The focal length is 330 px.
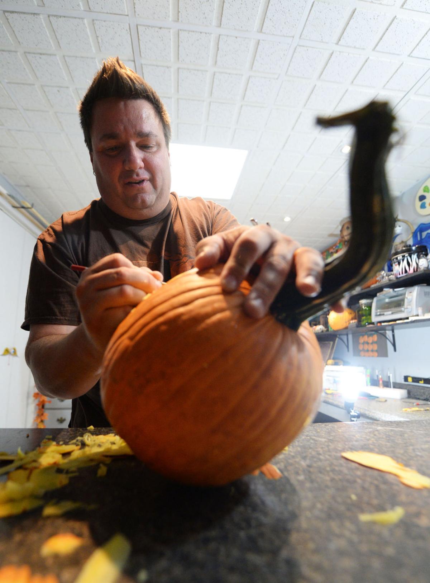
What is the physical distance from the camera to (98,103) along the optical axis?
42.5 inches

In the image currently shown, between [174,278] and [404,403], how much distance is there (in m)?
3.04

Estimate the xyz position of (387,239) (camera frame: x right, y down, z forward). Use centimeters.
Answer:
(17, -5, 33)

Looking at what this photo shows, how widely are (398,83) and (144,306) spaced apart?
282 centimetres

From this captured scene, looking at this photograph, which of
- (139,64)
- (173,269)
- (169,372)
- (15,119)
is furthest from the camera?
(15,119)

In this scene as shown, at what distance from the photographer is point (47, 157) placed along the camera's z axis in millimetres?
3264

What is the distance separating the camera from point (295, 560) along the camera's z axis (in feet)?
0.88

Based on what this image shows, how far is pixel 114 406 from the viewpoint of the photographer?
0.39 meters

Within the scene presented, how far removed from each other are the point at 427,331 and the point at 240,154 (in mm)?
2483

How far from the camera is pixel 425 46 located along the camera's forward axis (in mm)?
2059

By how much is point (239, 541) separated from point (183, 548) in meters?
0.05

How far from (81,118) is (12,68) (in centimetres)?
162

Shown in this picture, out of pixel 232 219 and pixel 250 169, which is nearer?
pixel 232 219

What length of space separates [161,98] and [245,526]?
2.79m

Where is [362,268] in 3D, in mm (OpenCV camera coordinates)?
(152, -24, 340)

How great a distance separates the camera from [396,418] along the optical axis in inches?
84.2

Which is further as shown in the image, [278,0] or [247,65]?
[247,65]

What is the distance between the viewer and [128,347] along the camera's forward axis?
38 cm

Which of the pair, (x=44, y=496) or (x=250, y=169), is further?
(x=250, y=169)

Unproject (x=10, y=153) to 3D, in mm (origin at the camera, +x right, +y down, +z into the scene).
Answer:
(-1972, -1325, 3184)

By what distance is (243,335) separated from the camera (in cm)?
35

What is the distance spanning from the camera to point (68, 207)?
4352 mm

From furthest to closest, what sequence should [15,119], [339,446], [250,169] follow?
1. [250,169]
2. [15,119]
3. [339,446]
